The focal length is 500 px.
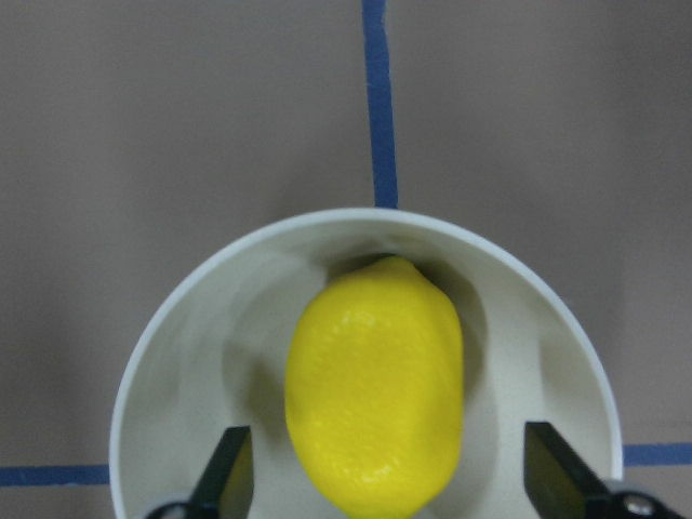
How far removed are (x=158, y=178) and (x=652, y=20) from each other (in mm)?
212

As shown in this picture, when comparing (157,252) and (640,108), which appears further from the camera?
(157,252)

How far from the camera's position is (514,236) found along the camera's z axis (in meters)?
0.209

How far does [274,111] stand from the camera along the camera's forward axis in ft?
0.701

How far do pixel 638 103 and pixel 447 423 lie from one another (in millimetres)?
146

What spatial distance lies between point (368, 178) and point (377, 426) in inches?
3.96

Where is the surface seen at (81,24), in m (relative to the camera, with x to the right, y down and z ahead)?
(-0.116, -0.103, 0.219)

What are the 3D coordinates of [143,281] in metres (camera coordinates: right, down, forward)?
(-0.093, 0.010, 0.227)

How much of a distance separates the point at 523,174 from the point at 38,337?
23.1cm

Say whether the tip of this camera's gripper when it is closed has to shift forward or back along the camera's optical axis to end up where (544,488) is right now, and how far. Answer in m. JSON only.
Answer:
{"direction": "back", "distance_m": 0.024}

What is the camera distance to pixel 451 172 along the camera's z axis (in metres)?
0.209

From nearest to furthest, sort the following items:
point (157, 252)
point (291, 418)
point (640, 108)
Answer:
point (291, 418)
point (640, 108)
point (157, 252)

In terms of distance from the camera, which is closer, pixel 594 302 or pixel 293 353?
pixel 293 353

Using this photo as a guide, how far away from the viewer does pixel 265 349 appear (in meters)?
0.213

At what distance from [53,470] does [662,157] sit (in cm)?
30.6

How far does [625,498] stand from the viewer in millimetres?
109

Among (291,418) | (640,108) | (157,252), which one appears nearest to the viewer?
(291,418)

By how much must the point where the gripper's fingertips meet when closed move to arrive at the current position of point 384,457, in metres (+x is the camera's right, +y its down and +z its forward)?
(0.000, 0.007, 0.004)

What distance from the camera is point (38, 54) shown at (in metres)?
0.222

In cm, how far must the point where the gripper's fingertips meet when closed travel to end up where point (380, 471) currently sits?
1.3

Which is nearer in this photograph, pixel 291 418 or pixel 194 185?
pixel 291 418

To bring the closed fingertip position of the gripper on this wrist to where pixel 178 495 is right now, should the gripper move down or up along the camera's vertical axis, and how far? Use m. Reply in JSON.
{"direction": "down", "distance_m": 0.029}

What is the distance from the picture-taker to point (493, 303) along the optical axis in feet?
0.694

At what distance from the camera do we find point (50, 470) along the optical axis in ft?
0.793

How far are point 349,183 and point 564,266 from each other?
9.6 cm

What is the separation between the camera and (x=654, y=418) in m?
0.210

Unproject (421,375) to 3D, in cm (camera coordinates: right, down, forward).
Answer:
(2.4, 3.9, 16.8)
